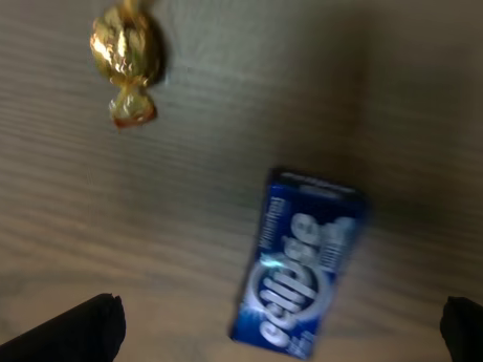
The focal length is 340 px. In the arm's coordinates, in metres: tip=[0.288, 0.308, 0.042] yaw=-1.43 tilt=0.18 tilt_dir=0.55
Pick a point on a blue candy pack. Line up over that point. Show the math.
Blue candy pack: at (299, 261)
Going straight down, the gripper lands at: (295, 234)
Error right in the picture: about 0.001 m
Error up in the picture: about -0.012 m
Picture right, in the arm's axes = (cos(yaw), sin(yaw)) = (cos(-1.43), sin(-1.43)) = (0.140, -0.990)
Picture up, in the arm's axes = (-sin(yaw), cos(yaw)) = (0.990, 0.140)
Move = error right * picture right + error up * picture up = 0.001 * (0.140, -0.990) + (-0.012) * (0.990, 0.140) = (-0.012, -0.003) m
Goal = tip + move = (0.288, 0.308) + (-0.012, -0.003) = (0.276, 0.305) m
Length of the move = sqrt((-0.012)^2 + (-0.003)^2) = 0.012 m
Lined up already (within 0.02 m)? 0.012 < 0.02, so yes
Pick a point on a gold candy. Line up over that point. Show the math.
Gold candy: at (125, 52)
Going straight down, the gripper lands at: (295, 234)
Error right in the picture: about -0.061 m
Error up in the picture: about 0.067 m
Picture right, in the arm's axes = (cos(yaw), sin(yaw)) = (cos(-1.43), sin(-1.43)) = (0.140, -0.990)
Picture up, in the arm's axes = (-sin(yaw), cos(yaw)) = (0.990, 0.140)
Move = error right * picture right + error up * picture up = -0.061 * (0.140, -0.990) + 0.067 * (0.990, 0.140) = (0.058, 0.070) m
Goal = tip + move = (0.288, 0.308) + (0.058, 0.070) = (0.346, 0.378) m
Length of the move = sqrt(0.058^2 + 0.070^2) = 0.091 m
Lined up already (within 0.02 m)? 0.091 >= 0.02, so no
